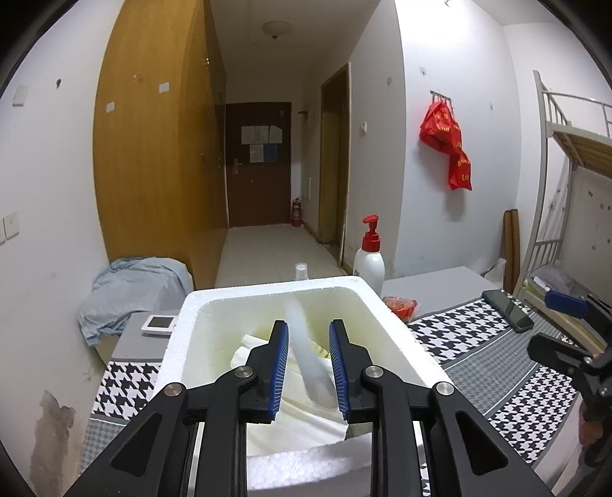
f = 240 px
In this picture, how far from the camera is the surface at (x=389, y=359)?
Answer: Looking through the camera, the surface at (x=389, y=359) is about 0.5 ft away.
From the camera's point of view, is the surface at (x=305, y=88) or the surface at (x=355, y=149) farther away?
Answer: Looking at the surface at (x=355, y=149) and the surface at (x=305, y=88), the one further back is the surface at (x=305, y=88).
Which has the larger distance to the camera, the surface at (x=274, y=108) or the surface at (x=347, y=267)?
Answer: Looking at the surface at (x=274, y=108) and the surface at (x=347, y=267), the one further back is the surface at (x=274, y=108).
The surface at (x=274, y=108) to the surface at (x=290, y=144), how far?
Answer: The straight-line distance between the surface at (x=274, y=108) and the surface at (x=290, y=144) is 2.2 ft.
